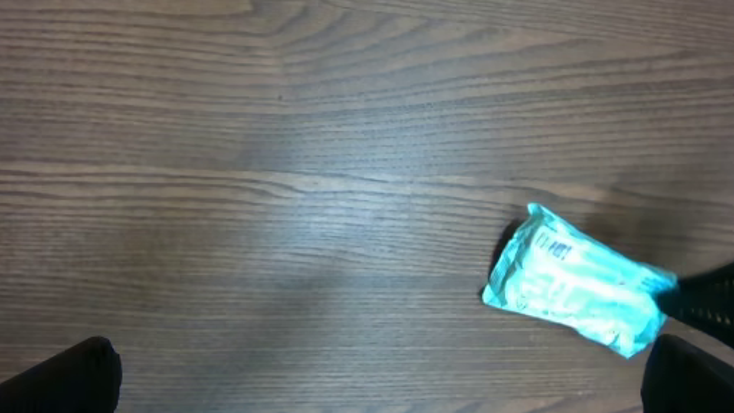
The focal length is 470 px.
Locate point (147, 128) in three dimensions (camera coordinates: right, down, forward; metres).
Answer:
(-0.146, -0.052, 0.309)

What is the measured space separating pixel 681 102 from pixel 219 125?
1.230 feet

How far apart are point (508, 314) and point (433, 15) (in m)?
0.233

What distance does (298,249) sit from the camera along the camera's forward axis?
324 millimetres

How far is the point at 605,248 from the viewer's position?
32.5 centimetres

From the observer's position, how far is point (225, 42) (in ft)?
1.056

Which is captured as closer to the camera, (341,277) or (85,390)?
(85,390)

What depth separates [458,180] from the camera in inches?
13.75

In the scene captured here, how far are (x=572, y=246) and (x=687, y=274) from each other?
5.54 inches

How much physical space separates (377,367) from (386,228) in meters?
0.099

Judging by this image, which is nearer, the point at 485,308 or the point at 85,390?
the point at 85,390

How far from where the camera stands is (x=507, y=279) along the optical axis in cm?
33.6

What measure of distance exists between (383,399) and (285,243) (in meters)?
0.129

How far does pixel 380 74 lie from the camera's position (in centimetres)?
34.2

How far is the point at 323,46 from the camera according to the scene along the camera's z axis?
13.18 inches

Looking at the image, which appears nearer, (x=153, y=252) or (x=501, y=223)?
(x=153, y=252)

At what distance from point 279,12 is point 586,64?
24.5 centimetres

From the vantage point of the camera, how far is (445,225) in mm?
345

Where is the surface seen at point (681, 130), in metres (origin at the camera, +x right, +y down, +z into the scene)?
(0.264, -0.064, 0.389)

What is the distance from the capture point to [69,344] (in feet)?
0.966

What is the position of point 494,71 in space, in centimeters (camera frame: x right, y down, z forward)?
(9.8, -10.5, 36.0)
